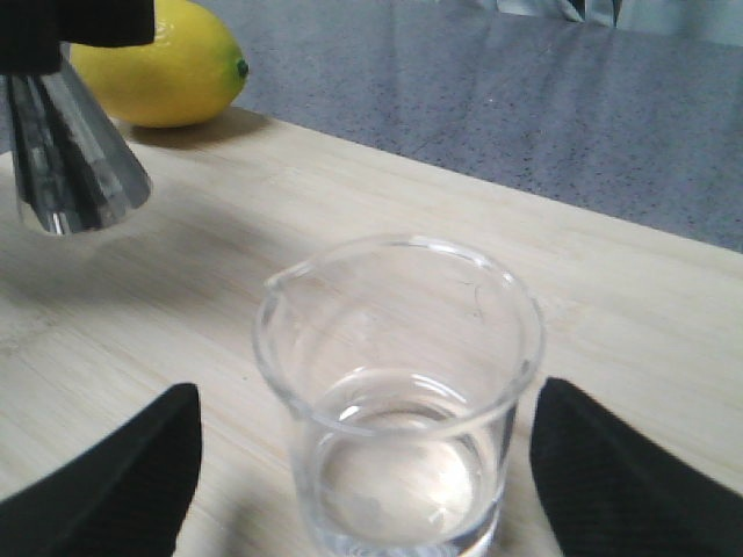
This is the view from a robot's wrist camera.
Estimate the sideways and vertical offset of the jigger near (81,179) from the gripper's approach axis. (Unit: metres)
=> Left 0.091 m, up 0.034 m
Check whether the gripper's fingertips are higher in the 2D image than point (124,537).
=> Yes
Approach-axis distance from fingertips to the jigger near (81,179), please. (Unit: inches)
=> Around 3.1 in
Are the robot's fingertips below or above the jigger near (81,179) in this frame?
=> Below
